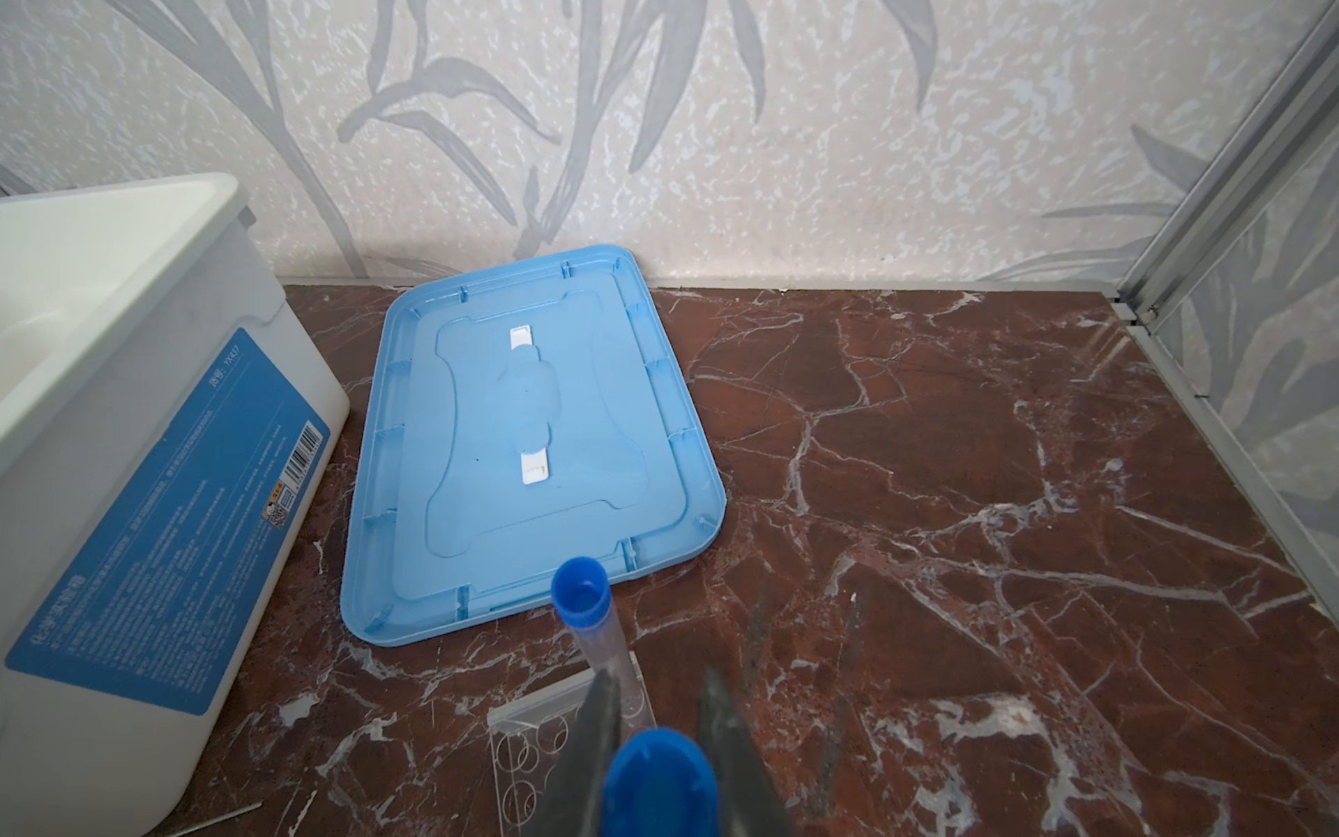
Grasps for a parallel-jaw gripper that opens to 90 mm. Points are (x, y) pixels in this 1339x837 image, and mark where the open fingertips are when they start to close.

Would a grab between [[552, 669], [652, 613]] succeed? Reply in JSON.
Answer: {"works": true}

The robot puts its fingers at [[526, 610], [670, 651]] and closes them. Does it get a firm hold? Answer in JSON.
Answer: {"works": true}

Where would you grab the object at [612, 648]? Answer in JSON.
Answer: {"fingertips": [[543, 661], [646, 589]]}

